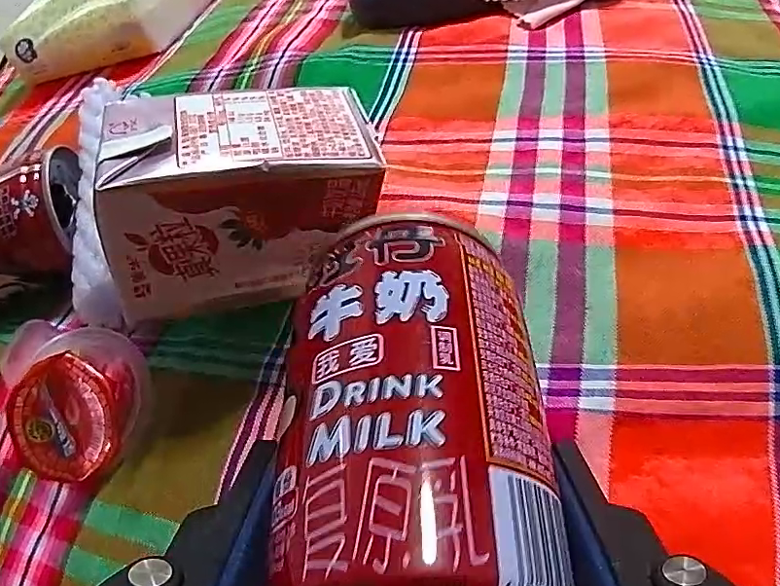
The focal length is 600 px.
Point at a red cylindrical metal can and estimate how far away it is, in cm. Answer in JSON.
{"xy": [419, 544], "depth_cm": 7.6}
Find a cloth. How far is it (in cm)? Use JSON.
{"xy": [743, 337], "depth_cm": 14.0}
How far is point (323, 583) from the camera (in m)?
0.076
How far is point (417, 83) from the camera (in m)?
0.241
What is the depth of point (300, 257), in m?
0.157
